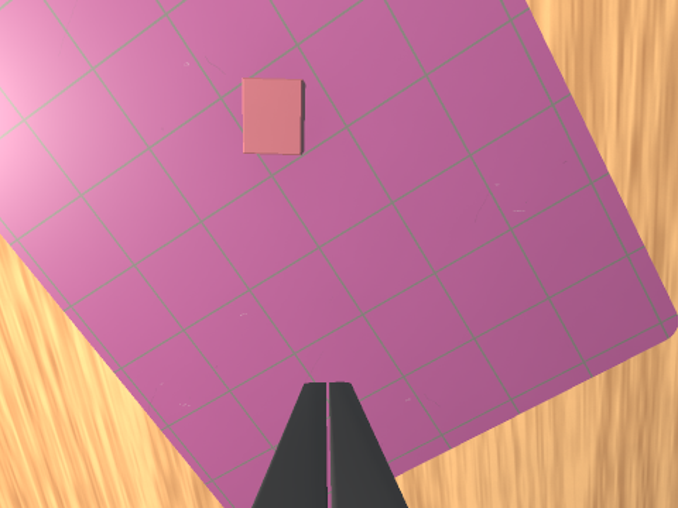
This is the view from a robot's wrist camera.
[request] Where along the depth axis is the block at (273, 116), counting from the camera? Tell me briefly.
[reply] Looks like 229 millimetres.
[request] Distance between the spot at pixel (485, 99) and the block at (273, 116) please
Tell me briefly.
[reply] Around 112 millimetres.
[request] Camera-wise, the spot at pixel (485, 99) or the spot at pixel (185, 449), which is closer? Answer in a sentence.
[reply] The spot at pixel (485, 99) is nearer the lens.
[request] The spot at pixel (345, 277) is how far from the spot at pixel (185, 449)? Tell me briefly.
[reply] Around 155 millimetres.
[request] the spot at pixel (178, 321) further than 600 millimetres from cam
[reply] no
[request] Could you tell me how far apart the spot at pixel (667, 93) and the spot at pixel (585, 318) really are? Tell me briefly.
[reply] Roughly 128 millimetres.
